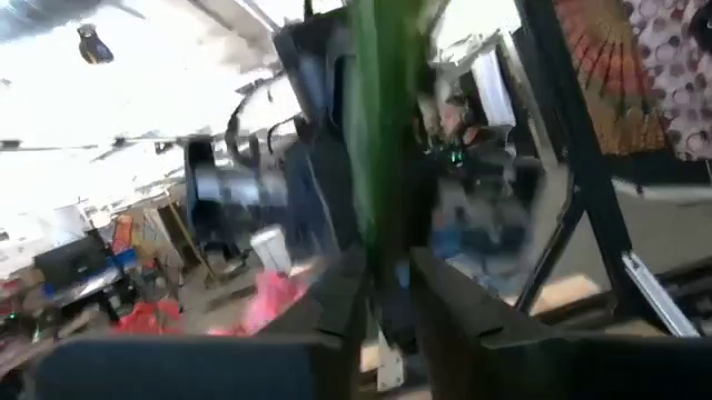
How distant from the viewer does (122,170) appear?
189.48 inches

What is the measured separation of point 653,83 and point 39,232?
603.7 centimetres

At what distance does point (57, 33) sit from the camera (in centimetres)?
262.2

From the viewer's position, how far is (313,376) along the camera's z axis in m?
0.04

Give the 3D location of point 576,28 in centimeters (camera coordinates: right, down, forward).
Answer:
(193.2, -155.1, 315.8)

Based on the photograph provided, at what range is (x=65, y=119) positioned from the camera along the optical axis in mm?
3884

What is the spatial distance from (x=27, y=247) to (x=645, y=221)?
18.806 feet

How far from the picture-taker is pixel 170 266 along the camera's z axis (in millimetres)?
5163

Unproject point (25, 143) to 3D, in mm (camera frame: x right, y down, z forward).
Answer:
(-3534, -631, 3784)

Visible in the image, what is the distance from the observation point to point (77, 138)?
4.17 m

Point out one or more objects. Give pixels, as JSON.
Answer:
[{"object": "thick green stem", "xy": [375, 167]}]

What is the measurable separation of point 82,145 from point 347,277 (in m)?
5.40

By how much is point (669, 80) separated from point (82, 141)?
5.81 m

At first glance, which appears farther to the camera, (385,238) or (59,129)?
(59,129)

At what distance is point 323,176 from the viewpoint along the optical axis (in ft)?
0.53

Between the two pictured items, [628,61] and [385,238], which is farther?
[628,61]

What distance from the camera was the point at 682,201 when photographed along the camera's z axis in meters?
2.72

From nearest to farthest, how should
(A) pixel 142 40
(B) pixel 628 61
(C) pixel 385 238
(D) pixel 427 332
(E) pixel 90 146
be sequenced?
(D) pixel 427 332, (C) pixel 385 238, (B) pixel 628 61, (A) pixel 142 40, (E) pixel 90 146
